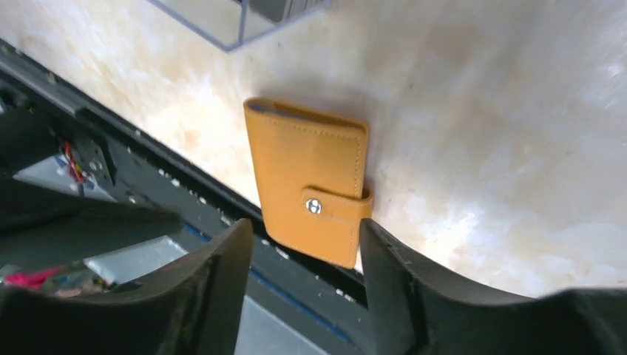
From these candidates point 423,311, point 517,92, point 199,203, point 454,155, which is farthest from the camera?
point 199,203

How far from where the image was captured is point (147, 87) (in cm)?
24.6

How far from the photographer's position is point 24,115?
34.3 centimetres

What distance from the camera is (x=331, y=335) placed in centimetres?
31.1

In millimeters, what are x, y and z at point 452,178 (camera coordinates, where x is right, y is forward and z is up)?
(68, 157, 1)

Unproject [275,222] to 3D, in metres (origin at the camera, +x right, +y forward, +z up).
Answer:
(-0.027, 0.226, -0.030)

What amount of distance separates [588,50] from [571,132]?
30 mm

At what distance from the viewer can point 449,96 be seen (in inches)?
5.34

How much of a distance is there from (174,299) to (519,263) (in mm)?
169

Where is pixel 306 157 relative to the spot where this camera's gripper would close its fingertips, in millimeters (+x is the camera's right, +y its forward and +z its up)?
(0, 26, 33)

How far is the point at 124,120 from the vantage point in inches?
12.11

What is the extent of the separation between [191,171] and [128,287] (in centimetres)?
23.2

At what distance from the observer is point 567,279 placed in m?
0.15

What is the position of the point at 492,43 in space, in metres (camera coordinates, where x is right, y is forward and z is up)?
(0.066, 0.117, 0.051)

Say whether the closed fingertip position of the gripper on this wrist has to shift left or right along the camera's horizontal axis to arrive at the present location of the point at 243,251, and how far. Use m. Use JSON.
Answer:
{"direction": "left", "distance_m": 0.024}

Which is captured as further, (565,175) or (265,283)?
(265,283)

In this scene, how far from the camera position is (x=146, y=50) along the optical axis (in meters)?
0.22

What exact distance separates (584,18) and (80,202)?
0.562 ft

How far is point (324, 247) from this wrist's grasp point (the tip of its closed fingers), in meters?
0.07

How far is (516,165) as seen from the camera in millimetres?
137

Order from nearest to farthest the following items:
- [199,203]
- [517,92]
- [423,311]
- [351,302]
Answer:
[423,311]
[517,92]
[351,302]
[199,203]

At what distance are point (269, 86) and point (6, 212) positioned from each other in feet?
0.43

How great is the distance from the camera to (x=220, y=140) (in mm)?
236

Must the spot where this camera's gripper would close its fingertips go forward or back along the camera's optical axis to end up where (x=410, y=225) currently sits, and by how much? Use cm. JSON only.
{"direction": "forward", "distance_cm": 3.9}

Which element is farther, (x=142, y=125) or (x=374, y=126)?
(x=142, y=125)

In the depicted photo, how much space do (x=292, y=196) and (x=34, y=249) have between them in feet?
0.42

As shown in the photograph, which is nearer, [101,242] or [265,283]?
[101,242]
